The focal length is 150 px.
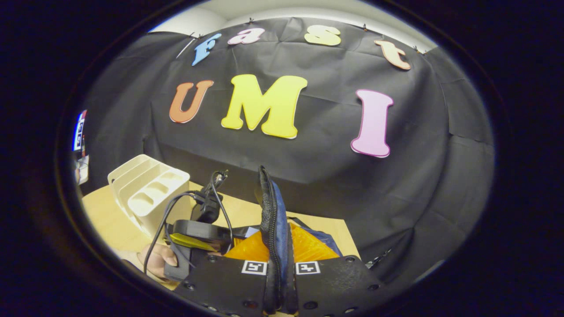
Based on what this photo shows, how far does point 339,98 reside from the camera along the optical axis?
0.464 metres

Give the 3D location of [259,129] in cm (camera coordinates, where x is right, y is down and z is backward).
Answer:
(-8.2, -19.8, -56.4)

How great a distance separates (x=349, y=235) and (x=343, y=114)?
554mm

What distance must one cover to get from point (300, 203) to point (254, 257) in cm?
55.7

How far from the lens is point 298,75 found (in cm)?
47.8

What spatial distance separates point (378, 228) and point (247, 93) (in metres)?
0.955

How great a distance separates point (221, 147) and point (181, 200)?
0.344 metres

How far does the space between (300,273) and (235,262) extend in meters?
0.037

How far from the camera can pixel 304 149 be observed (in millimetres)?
533

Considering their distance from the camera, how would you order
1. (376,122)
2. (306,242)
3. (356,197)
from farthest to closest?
(356,197) > (376,122) > (306,242)

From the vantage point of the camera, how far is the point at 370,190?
20.65 inches

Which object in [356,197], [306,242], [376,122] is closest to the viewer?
[306,242]

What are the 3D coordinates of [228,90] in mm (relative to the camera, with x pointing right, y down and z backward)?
(-245, -440, -557)

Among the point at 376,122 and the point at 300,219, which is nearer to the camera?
the point at 376,122

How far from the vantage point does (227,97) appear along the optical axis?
1.849ft

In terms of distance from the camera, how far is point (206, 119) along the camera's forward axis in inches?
23.70

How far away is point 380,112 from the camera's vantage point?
0.402 metres

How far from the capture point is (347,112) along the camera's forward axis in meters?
0.460

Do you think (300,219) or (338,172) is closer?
(338,172)

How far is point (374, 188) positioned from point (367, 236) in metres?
0.308

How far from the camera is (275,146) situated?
0.560 metres

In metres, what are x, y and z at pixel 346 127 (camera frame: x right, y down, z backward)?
(0.248, -0.185, -0.469)

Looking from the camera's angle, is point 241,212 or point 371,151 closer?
point 371,151
